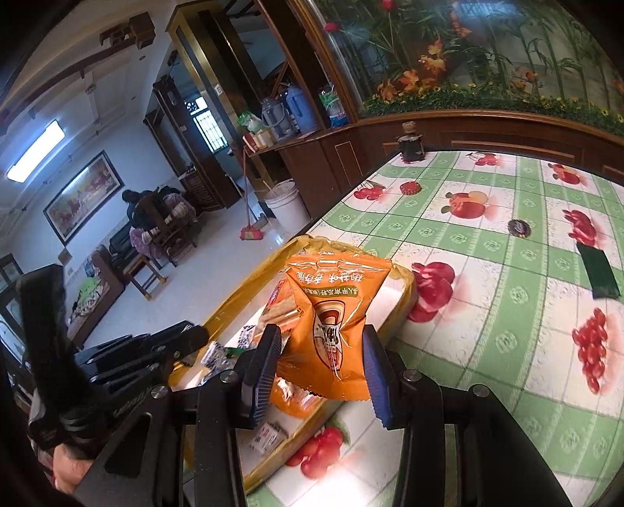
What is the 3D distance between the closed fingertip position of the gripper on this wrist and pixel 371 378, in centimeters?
4.8

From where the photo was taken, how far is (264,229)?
2.369m

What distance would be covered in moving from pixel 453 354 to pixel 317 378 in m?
0.140

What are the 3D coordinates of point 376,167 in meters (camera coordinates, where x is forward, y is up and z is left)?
(0.522, 0.239, -0.137)

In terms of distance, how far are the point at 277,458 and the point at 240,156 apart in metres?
2.388

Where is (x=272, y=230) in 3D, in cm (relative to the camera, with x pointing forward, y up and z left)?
(226.8, 36.6, 44.6)

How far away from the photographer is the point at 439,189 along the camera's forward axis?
372mm

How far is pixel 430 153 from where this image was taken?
49.4cm

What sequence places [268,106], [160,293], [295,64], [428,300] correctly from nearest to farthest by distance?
[428,300] → [295,64] → [268,106] → [160,293]

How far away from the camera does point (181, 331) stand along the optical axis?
0.183 m

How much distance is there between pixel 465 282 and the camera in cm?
22.7

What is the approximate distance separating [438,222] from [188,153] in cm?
383.8

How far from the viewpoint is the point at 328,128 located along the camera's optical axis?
1.347 meters

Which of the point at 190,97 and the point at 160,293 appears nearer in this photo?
the point at 160,293

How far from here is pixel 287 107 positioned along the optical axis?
1393 mm

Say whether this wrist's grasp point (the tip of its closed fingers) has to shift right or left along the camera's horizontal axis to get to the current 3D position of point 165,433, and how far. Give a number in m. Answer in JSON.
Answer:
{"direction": "left", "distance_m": 0.046}

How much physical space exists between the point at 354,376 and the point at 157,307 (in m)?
2.717

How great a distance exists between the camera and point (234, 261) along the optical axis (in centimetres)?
213.6

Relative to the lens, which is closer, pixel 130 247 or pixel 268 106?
pixel 268 106

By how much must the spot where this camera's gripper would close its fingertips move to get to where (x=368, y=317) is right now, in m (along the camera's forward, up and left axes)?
(0.119, -0.015, -0.052)

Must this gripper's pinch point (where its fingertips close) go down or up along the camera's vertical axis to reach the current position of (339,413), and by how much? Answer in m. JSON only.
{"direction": "down", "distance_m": 0.092}

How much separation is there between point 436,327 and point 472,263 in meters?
0.097

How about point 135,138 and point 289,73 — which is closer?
point 289,73

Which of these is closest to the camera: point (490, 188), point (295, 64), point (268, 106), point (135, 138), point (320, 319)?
point (320, 319)

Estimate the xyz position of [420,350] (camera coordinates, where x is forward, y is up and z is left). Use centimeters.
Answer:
(20.0, -7.6, -9.5)

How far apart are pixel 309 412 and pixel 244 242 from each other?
2.307 m

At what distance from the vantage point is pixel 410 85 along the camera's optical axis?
2.888 ft
